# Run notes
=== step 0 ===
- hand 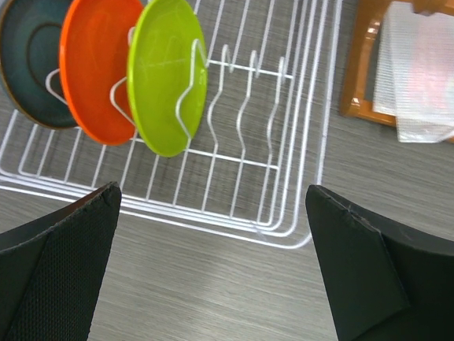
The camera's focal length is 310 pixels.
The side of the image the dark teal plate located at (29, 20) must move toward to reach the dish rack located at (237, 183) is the right.
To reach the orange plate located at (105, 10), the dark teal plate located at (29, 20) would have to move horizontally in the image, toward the right.
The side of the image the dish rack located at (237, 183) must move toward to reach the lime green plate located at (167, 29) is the left.
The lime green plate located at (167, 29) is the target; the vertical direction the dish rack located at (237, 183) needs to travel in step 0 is up.
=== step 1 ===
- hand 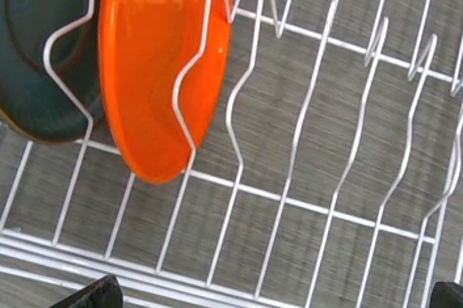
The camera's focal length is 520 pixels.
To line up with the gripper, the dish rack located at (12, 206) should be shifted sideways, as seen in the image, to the right.
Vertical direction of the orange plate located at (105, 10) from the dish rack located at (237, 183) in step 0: up
